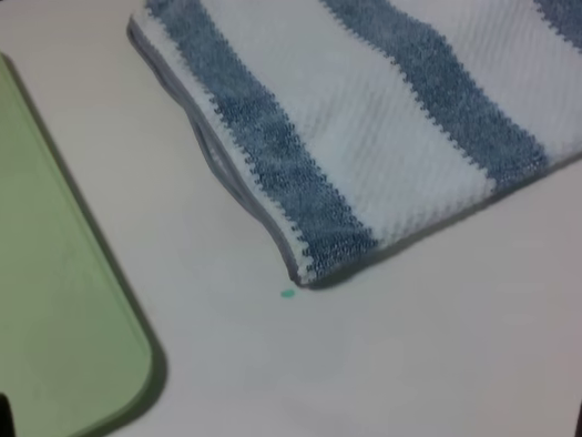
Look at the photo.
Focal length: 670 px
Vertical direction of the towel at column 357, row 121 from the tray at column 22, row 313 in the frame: up
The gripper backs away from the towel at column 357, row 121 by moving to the left.
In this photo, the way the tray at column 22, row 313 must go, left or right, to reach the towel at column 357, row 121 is right.
